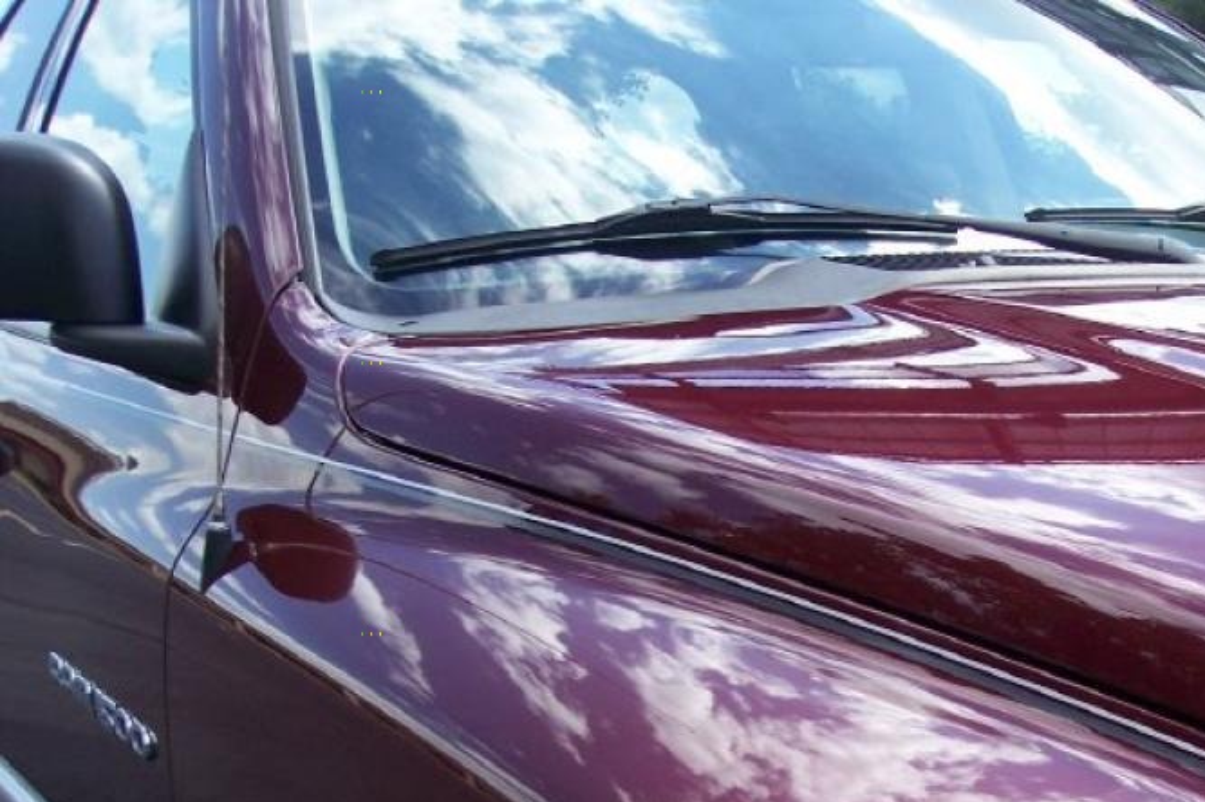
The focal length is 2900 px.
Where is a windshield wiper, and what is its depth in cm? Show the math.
Pixel: (756, 224)
Opposite edges: (373, 257), (1187, 246)
Size in the image = √((1187 - 373)² + (257 - 246)²) = 814 px
True size ≈ 77.8 cm
Depth = focal length · true size / size in the image = 2900 · 77.8 / 814 = 277.2 cm
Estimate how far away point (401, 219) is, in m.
2.684
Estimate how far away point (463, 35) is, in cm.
283.4
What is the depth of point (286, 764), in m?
2.324
